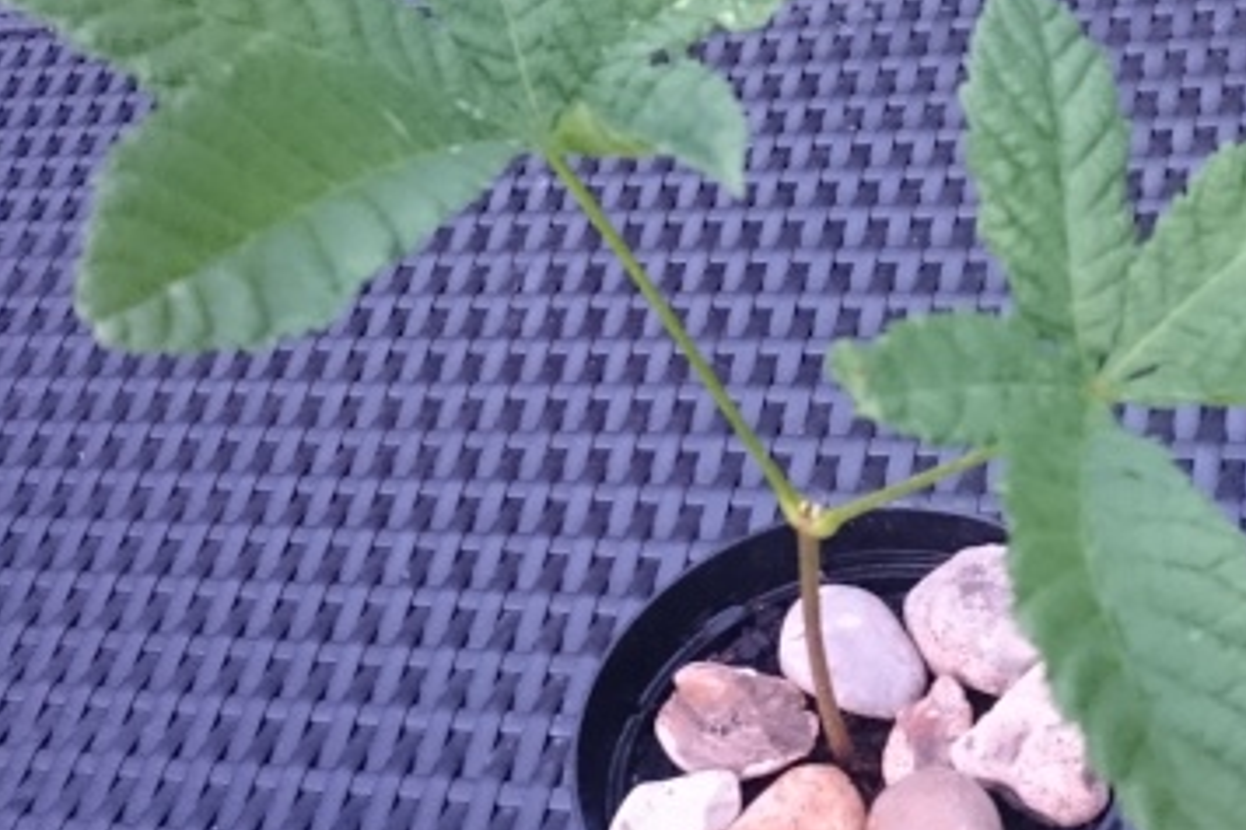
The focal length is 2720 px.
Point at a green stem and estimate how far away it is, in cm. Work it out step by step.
Position in the image: (680, 337)
Opposite edges: (554, 155), (803, 513)
Span in pixels = √((803 − 554)² + (513 − 155)²) = 436 px
Real span ≈ 7.3 cm
Depth = focal length × real span / span in pixels = 2720 × 7.3 / 436 = 45.5 cm
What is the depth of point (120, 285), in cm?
38.0
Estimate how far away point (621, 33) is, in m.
0.465
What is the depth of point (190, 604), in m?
0.711
